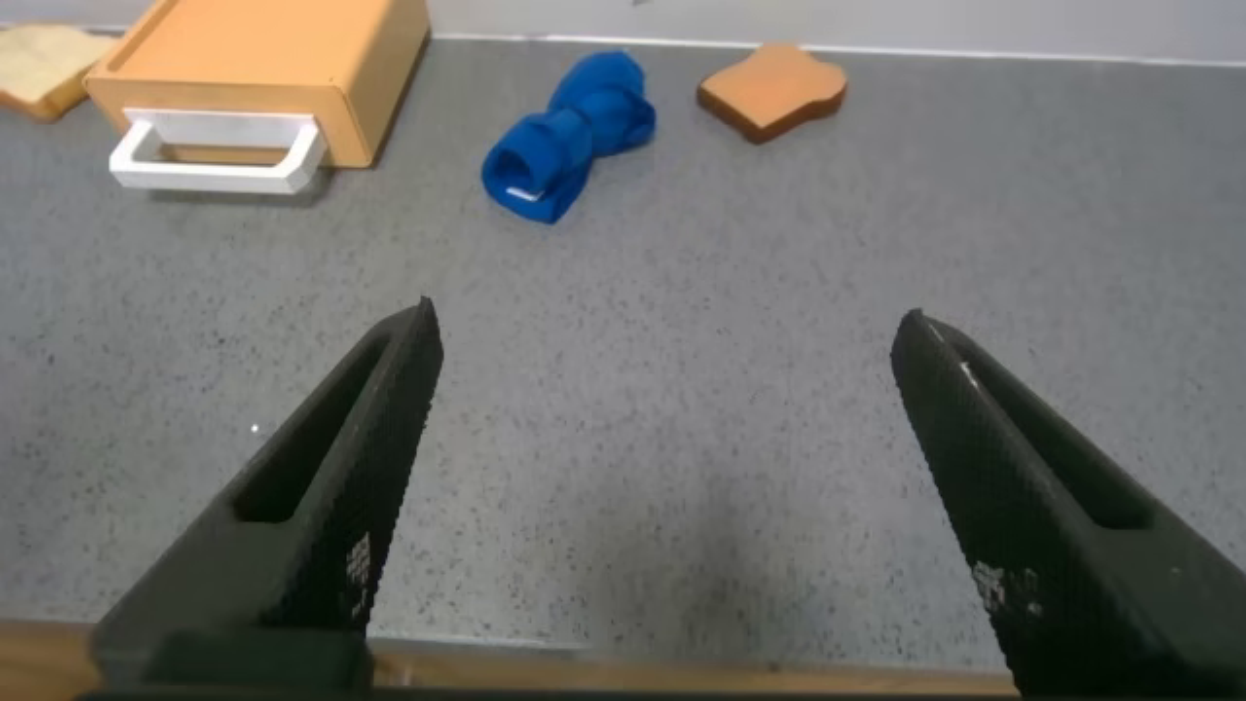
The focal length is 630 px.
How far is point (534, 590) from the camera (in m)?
0.333
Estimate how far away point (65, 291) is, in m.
0.449
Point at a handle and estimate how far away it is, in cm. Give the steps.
Position in the image: (244, 129)
Endpoints: (118, 147), (322, 155)
Size in pixels = √((322 - 118)² + (155 - 147)²) = 204 px
True size ≈ 15.2 cm
Depth = focal length × true size / size in pixels = 630 × 15.2 / 204 = 46.9 cm
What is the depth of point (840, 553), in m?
0.344
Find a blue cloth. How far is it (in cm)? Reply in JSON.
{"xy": [598, 117], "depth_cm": 49.8}
